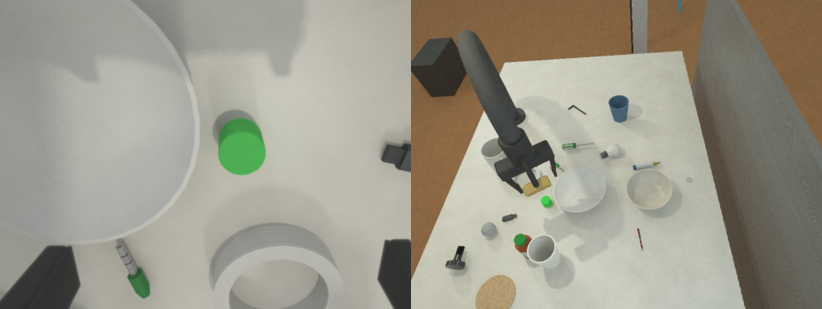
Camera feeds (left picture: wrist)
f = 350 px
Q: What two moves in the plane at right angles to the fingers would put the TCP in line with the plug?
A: About 7.3 centimetres left and 12.4 centimetres down.
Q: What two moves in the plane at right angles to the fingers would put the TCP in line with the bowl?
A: About 11.0 centimetres left and 1.1 centimetres up.
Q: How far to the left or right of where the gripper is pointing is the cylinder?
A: Estimate: 0.9 centimetres right.
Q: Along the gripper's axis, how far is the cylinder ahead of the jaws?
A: Roughly 11.2 centimetres ahead of the tips.
